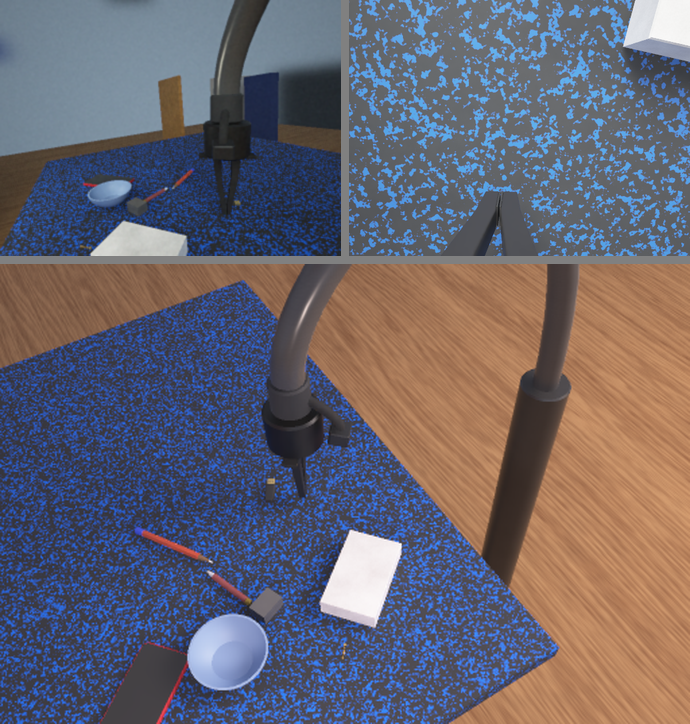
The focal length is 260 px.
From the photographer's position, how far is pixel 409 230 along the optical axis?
170mm

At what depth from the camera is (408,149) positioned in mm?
161

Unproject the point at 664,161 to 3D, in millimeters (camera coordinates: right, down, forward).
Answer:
(91, 21, 166)

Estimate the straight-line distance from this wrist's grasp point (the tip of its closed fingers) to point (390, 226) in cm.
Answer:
7.8

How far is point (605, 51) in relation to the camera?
0.154 metres

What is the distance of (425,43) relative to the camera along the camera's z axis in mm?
150

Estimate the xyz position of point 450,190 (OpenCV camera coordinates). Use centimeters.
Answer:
(-4.4, 3.9, 16.6)

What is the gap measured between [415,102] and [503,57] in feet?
0.189

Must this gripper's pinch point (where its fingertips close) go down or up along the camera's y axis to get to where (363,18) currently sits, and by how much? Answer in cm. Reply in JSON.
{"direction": "up", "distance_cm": 10.1}

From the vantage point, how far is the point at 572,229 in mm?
172

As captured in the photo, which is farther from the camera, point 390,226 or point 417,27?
point 390,226

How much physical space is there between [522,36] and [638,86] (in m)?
0.075

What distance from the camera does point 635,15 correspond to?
0.144 metres

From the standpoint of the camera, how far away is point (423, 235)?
171 mm

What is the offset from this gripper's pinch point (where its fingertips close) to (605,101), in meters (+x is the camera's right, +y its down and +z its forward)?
(0.062, -0.057, 0.009)

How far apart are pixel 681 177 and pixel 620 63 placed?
8.2cm

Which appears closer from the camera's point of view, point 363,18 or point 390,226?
point 363,18

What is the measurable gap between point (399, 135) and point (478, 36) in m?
0.075

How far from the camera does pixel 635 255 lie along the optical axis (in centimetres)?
17.7

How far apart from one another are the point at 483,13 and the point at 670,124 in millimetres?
129

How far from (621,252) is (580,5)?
0.157 meters

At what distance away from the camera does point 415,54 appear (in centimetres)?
15.1

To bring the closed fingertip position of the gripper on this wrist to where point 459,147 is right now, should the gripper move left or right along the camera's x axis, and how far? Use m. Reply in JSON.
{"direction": "left", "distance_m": 0.026}

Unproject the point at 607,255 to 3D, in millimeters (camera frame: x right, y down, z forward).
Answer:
(59, 85, 176)
